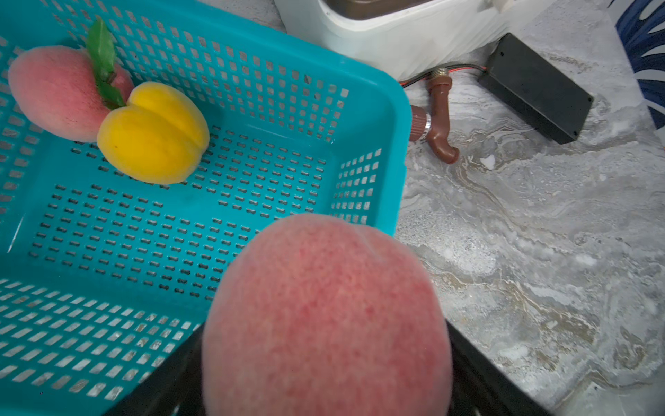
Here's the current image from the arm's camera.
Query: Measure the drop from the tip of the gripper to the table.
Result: roughly 16.1 centimeters
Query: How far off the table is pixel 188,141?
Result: roughly 5.4 centimeters
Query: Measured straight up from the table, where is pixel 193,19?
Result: roughly 9.7 centimeters
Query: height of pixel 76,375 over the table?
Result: roughly 7.9 centimeters
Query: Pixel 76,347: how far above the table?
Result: roughly 6.0 centimeters
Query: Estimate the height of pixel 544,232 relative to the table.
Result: roughly 0.0 centimeters
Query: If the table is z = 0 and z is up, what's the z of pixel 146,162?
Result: roughly 6.4 centimeters
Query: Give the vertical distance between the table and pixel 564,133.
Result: roughly 2.3 centimeters
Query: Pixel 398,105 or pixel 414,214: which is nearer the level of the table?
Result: pixel 414,214
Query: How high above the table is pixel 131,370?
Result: roughly 6.7 centimeters
